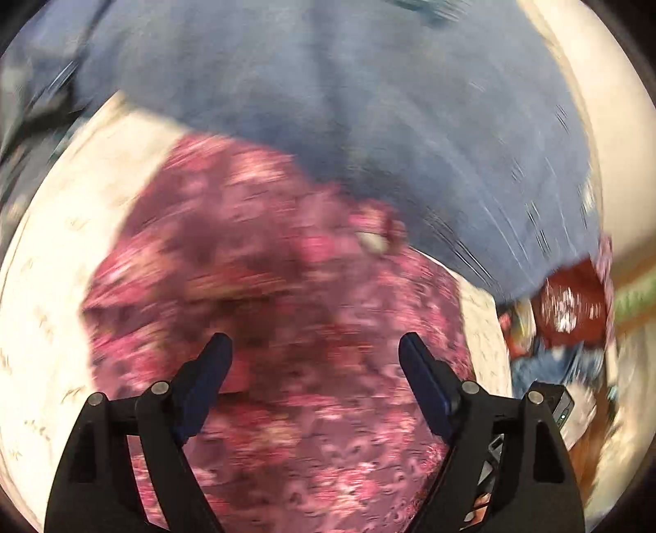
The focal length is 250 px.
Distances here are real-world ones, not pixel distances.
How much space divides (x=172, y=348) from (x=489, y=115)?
38.2 cm

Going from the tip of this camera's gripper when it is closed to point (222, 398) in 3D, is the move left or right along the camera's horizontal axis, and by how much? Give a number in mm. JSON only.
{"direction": "left", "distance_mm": 60}

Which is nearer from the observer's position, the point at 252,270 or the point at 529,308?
the point at 252,270

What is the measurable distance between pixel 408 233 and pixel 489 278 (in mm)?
245

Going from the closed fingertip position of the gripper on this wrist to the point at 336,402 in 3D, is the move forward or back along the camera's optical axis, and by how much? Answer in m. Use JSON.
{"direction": "forward", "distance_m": 0.040}

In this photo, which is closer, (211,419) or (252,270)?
(211,419)

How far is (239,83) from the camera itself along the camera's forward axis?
0.588 feet

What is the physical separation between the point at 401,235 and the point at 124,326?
31.0cm

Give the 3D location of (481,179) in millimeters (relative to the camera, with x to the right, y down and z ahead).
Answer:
(218, -120, 277)

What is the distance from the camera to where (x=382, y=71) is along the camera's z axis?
18.3cm

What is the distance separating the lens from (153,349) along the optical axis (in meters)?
0.117

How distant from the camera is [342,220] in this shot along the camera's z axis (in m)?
0.262

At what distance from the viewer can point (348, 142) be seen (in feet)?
0.784

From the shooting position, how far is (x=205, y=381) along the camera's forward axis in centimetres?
7.6

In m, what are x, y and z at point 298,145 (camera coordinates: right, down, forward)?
(-0.023, -0.126, 0.237)

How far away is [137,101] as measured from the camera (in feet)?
0.542

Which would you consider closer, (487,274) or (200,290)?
(200,290)

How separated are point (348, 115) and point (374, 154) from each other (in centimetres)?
5.4

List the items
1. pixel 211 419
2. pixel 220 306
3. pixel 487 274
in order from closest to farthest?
pixel 211 419 → pixel 220 306 → pixel 487 274

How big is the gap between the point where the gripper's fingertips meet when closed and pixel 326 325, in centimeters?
6.7

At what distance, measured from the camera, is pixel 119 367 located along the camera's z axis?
0.328 ft

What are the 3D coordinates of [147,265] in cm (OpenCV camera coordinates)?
(-11.0, -0.2, 13.2)

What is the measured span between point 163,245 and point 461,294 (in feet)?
1.330

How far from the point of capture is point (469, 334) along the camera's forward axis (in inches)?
13.32

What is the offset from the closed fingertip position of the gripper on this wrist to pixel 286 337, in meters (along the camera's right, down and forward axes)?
(-0.024, 0.014, 0.043)

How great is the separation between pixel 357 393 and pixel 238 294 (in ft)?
0.398

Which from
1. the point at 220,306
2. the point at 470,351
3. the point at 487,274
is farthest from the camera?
the point at 487,274
